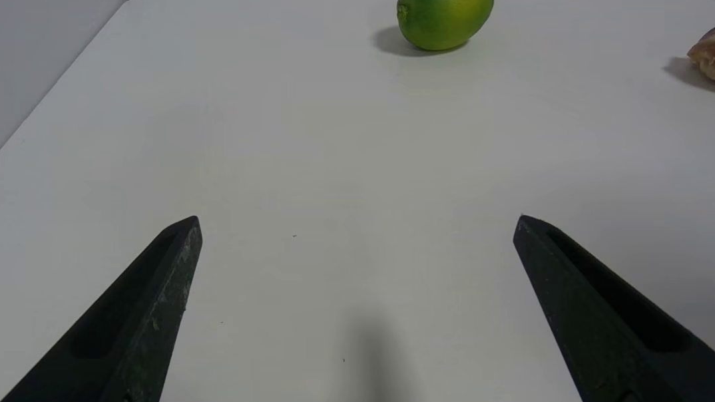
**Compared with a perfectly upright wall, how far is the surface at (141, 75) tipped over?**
90°

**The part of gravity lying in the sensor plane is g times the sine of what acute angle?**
48°

